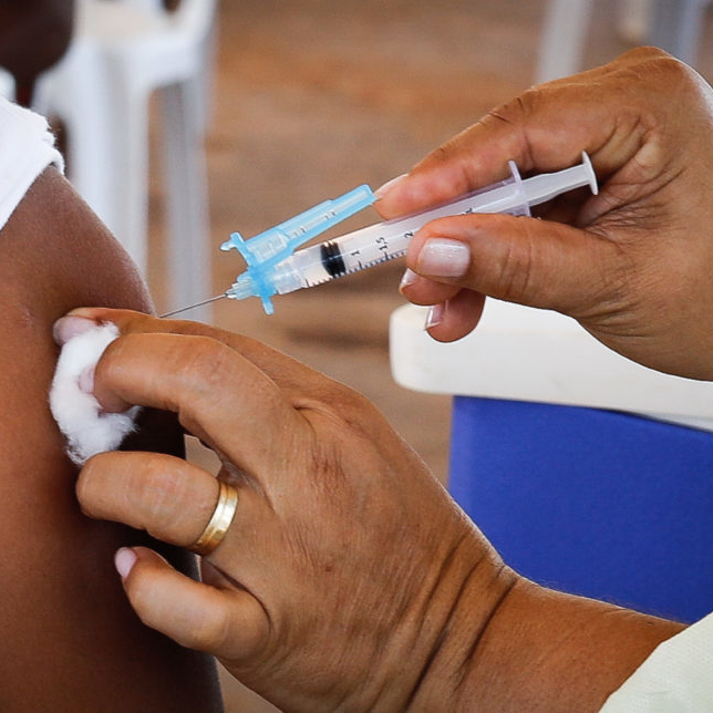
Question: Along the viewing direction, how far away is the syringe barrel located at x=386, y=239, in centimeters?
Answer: I'd estimate 52.5 centimeters.

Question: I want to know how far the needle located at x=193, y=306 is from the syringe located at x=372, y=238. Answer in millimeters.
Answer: About 55 millimeters, straight-line.

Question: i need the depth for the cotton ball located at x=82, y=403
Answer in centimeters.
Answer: About 48.0 centimeters from the camera.

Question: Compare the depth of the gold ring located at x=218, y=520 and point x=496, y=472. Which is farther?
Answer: Looks like point x=496, y=472.

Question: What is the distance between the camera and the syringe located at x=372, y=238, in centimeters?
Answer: About 52.7 centimeters from the camera.

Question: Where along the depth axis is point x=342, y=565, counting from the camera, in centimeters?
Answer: About 48.2 centimeters from the camera.

